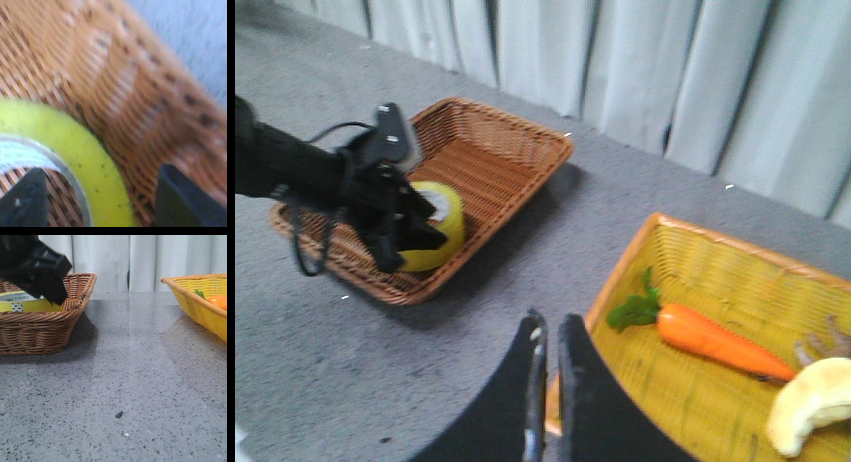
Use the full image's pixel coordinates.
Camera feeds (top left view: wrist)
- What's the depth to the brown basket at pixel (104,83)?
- 16.7 cm
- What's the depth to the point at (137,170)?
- 17.4 cm
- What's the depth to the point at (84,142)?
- 12.8 cm
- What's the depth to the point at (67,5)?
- 16.3 cm
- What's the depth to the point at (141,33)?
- 13.8 cm
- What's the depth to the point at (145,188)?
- 17.4 cm
